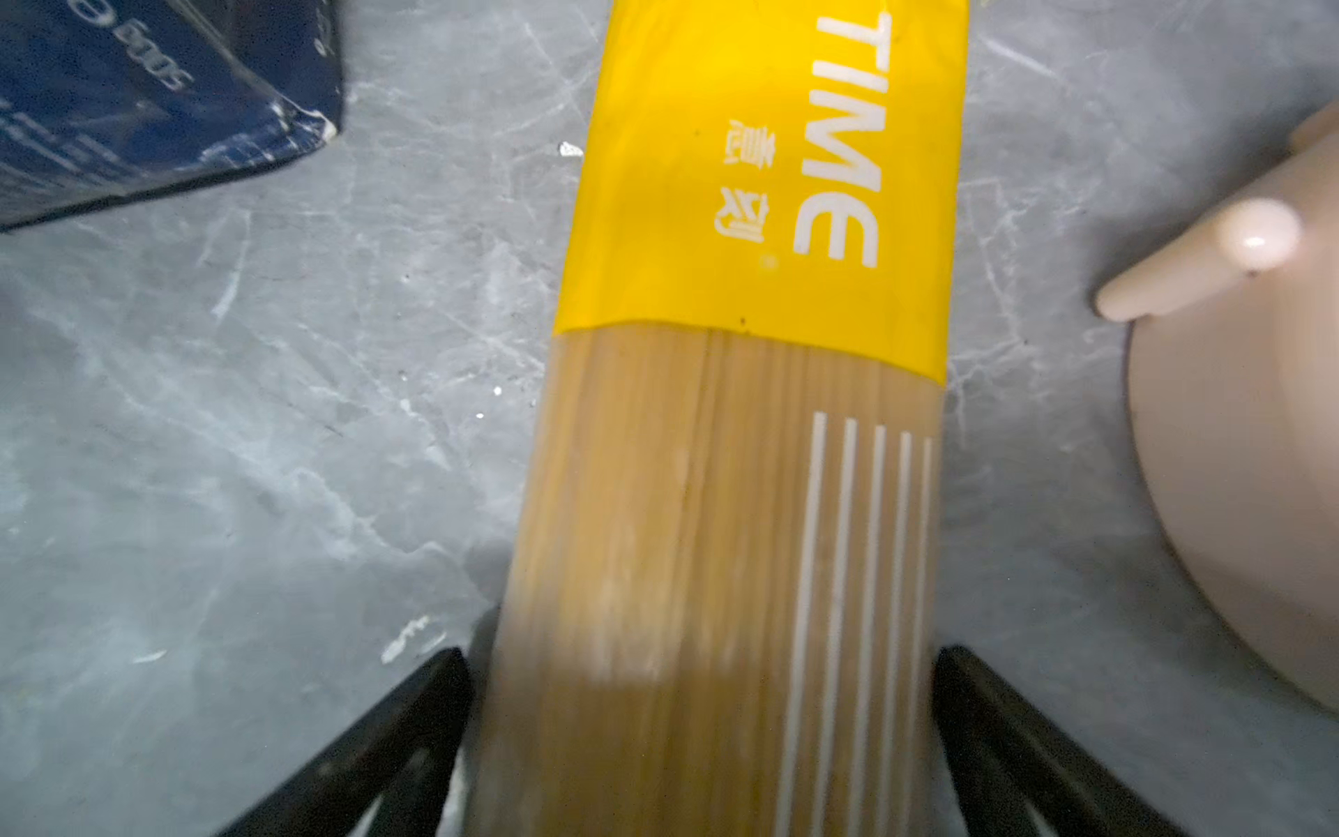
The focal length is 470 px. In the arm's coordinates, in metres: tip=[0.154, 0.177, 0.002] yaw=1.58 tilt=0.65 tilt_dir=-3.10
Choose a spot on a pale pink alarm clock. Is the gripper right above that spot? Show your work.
Pale pink alarm clock: pixel (1246, 434)
Spot straight below the gripper: (692, 670)
Offset right in the picture ≈ 0.096 m
Offset up in the picture ≈ 0.042 m
Picture right, in the arm's axes = (cos(yaw), sin(yaw)) = (cos(1.58), sin(1.58)) = (-0.009, 1.000)
Picture up, in the arm's axes = (-sin(yaw), cos(yaw)) = (-1.000, -0.009)
Move = offset right × picture right + offset up × picture up = 0.096 × (-0.009, 1.000) + 0.042 × (-1.000, -0.009) = (-0.043, 0.096) m
Target = tip + move = (0.154, 0.177) + (-0.043, 0.096) = (0.111, 0.273) m
Distance to move = √((-0.043)² + 0.096²) = 0.105 m
Lined up (within 0.02 m)? 0.105 ≥ 0.02, so no
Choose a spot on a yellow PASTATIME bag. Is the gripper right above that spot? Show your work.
Yellow PASTATIME bag: pixel (761, 217)
Spot straight below the gripper: (692, 670)
Offset right in the picture ≈ 0.013 m
Offset up in the picture ≈ 0.080 m
Picture right, in the arm's axes = (cos(yaw), sin(yaw)) = (cos(1.58), sin(1.58)) = (-0.009, 1.000)
Picture up, in the arm's axes = (-sin(yaw), cos(yaw)) = (-1.000, -0.009)
Move = offset right × picture right + offset up × picture up = 0.013 × (-0.009, 1.000) + 0.080 × (-1.000, -0.009) = (-0.080, 0.012) m
Target = tip + move = (0.154, 0.177) + (-0.080, 0.012) = (0.074, 0.189) m
Distance to move = √((-0.080)² + 0.012²) = 0.081 m
Lined up (within 0.02 m)? 0.081 ≥ 0.02, so no
